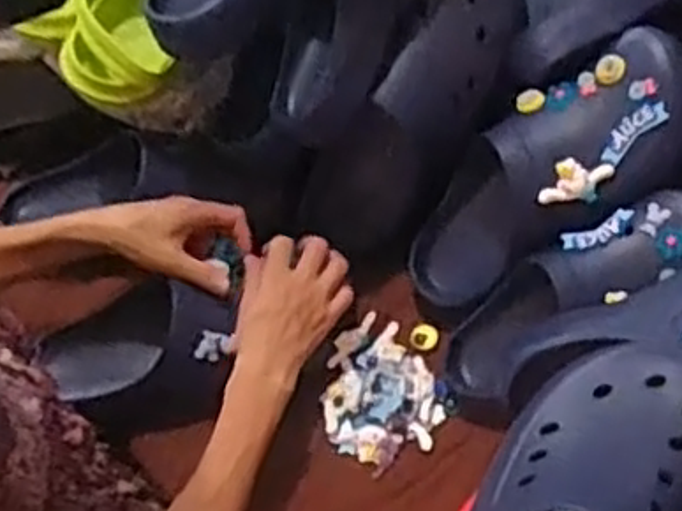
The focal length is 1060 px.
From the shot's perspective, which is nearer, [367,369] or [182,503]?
[182,503]

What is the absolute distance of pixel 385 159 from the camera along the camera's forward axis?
93.6 cm

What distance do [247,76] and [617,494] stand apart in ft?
1.84

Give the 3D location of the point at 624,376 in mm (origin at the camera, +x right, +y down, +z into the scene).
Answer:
(170, 72, 615)

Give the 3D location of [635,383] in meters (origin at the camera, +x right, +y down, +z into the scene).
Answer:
(0.175, 0.076, 0.609)

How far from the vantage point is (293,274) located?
0.92m

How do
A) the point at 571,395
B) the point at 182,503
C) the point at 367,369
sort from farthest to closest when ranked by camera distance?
the point at 367,369
the point at 182,503
the point at 571,395

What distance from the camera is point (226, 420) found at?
84.9 centimetres

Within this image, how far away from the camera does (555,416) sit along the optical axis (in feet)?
2.02

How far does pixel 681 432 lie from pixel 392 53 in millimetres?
446

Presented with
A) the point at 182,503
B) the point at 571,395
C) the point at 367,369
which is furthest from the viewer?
the point at 367,369

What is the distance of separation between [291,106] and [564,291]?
279 millimetres

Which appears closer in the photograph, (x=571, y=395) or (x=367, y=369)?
(x=571, y=395)

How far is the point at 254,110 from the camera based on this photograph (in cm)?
96.3

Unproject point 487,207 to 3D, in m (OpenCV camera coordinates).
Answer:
(0.128, -0.042, 0.917)

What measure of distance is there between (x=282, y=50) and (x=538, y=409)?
1.458ft

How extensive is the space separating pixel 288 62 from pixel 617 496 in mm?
514

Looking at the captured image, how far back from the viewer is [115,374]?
91.6 cm

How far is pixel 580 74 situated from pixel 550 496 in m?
0.43

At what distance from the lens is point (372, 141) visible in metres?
0.93

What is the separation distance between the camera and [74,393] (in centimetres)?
90.2

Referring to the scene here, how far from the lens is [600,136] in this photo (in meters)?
0.87
